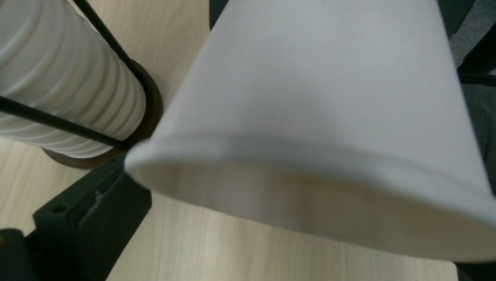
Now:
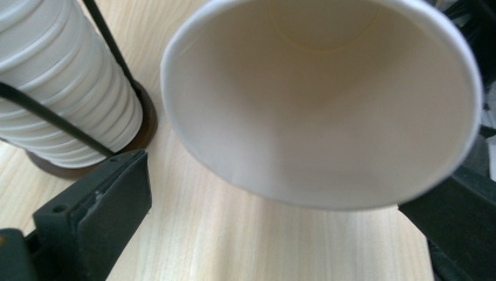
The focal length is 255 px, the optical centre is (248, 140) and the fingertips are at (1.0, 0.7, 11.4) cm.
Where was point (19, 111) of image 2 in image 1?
[10, 116]
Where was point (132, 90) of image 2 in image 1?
[132, 74]
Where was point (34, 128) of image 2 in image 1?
[33, 128]
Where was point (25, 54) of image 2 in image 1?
[2, 56]
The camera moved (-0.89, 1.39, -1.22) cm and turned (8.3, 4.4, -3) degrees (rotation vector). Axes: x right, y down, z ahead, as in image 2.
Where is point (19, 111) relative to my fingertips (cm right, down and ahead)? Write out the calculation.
Same point in image 1: (10, 116)
Lens distortion: small
Corrected for the turn = (10, 116) rotated by (-8.3, -4.4, 3) degrees = (-27, 139)
Shift in x = -27 - 19 = -46 px
Pixels from centre = -27 - 248 = -275 px
Depth = (focal length * move right - pixels from centre * move ahead) / shift = (255 * (-0.89) - (-275) * (-1.22)) / (-46) = (-226.95 - 335.5) / (-46) = -562.45 / (-46) = 12.2 cm
Right of the camera = (x - centre x) * depth / focal length = (19 - 248) * 12.2 / 255 = -11.0 cm
Down from the camera = (y - centre y) * depth / focal length = (111 - 140) * 12.2 / 255 = -1.4 cm
Offset = (right, down, depth) - fingertips = (-11.0, -1.4, 12.2) - (1.0, 0.7, 11.4) = (-12.0, -2.1, 0.8) cm
Between the fingers? no
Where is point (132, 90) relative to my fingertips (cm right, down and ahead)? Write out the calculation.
Same point in image 1: (132, 74)
Lens distortion: small
Corrected for the turn = (132, 74) rotated by (-8.3, -4.4, 3) degrees = (114, 104)
Shift in x = 114 - 132 = -18 px
Pixels from centre = 114 - 248 = -134 px
Depth = (focal length * move right - pixels from centre * move ahead) / shift = (255 * (-0.89) - (-134) * (-1.22)) / (-18) = (-226.95 - 163.48) / (-18) = -390.43 / (-18) = 21.7 cm
Right of the camera = (x - centre x) * depth / focal length = (132 - 248) * 21.7 / 255 = -9.9 cm
Down from the camera = (y - centre y) * depth / focal length = (90 - 140) * 21.7 / 255 = -4.3 cm
Offset = (right, down, depth) - fingertips = (-9.9, -4.3, 21.7) - (1.0, 0.7, 11.4) = (-10.9, -5.0, 10.3) cm
Between the fingers? no
